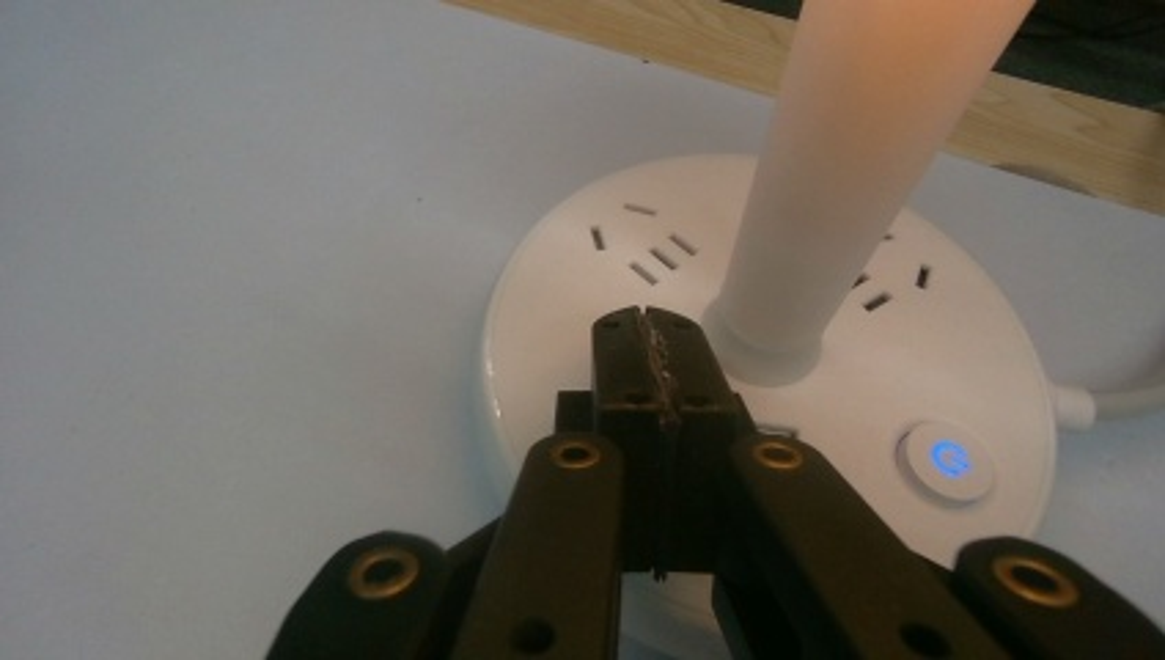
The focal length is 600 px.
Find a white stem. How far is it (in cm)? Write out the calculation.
Position in the image: (839, 207)
Edges: (775, 106), (911, 190)
Size in pixels = sqrt((911 - 775)^2 + (190 - 106)^2) = 160 px
Physical size: about 2.1 cm
Distance from the camera = focal length * physical size / size in pixels = 600 * 2.1 / 160 = 7.9 cm
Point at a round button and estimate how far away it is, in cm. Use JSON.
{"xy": [949, 457], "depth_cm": 10.7}
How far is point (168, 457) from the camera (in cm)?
13.8
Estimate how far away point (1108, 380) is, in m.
0.15
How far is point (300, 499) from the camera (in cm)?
13.3
